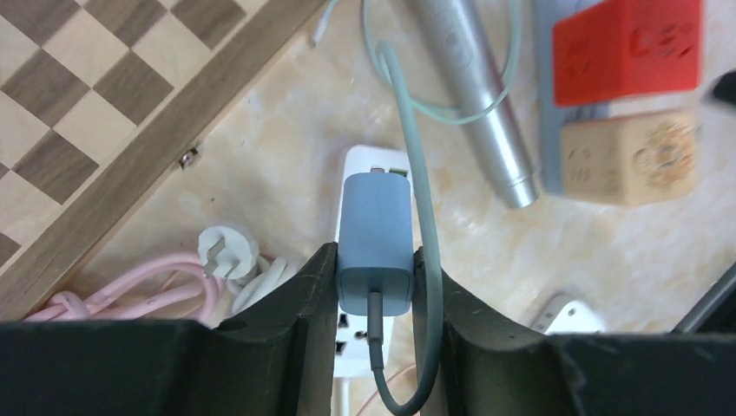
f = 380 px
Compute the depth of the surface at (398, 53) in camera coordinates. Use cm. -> 27.1 centimetres
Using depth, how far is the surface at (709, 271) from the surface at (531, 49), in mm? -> 291 millimetres
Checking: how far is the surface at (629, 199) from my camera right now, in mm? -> 230 millimetres
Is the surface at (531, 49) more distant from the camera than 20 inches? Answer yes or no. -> no
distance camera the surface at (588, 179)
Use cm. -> 25.3 centimetres
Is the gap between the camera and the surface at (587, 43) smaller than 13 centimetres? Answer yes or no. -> no
